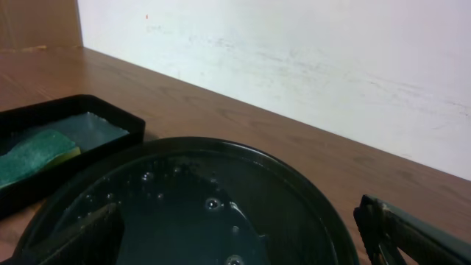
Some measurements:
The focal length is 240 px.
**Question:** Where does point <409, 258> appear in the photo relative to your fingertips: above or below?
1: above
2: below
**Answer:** 2

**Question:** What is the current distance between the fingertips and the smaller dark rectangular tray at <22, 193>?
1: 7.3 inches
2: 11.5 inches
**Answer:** 2

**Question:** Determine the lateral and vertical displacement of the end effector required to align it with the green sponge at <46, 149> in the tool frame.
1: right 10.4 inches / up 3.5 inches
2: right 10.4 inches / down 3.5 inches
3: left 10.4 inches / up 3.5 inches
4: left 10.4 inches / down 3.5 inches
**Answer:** 4

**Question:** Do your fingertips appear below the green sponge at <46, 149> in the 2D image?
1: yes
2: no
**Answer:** 1

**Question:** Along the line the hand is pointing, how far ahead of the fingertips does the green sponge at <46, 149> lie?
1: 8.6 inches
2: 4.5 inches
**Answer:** 1

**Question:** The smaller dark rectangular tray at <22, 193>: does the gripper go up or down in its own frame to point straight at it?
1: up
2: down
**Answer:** 2

